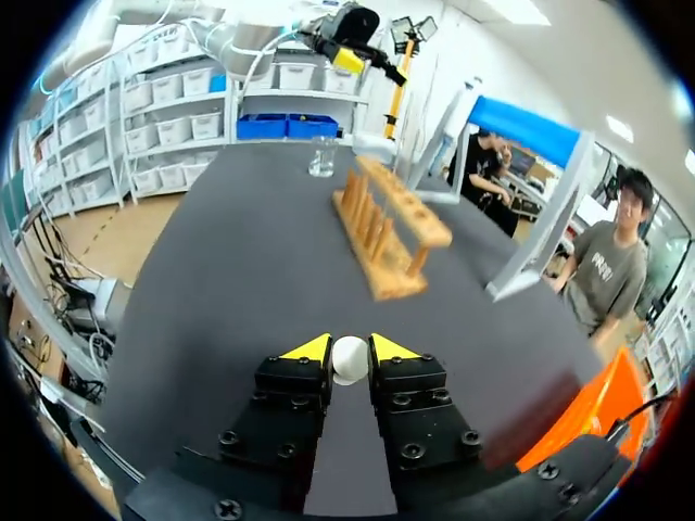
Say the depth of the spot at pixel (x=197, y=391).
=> 13.6 cm
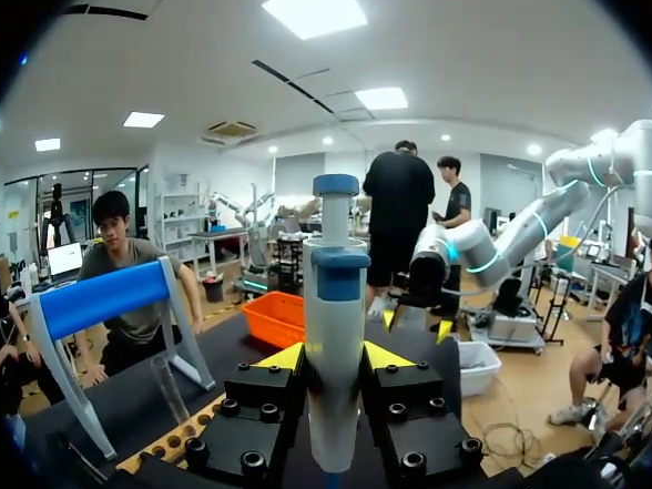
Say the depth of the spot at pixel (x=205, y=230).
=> 484.4 cm
